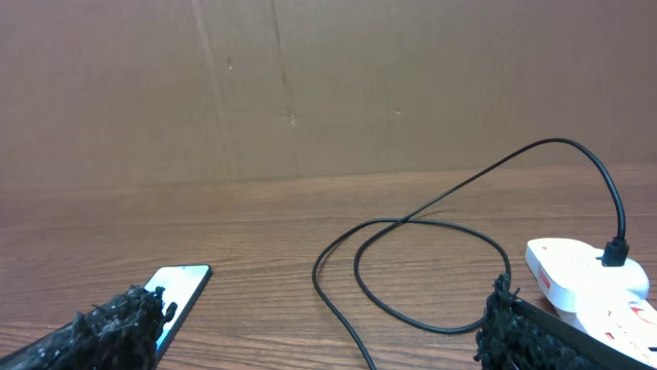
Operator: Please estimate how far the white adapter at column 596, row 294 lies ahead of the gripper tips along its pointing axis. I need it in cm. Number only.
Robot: 12.9
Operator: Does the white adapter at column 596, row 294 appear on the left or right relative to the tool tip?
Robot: right
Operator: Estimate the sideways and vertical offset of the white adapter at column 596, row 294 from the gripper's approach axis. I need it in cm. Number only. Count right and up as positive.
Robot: [21.2, -11.5]
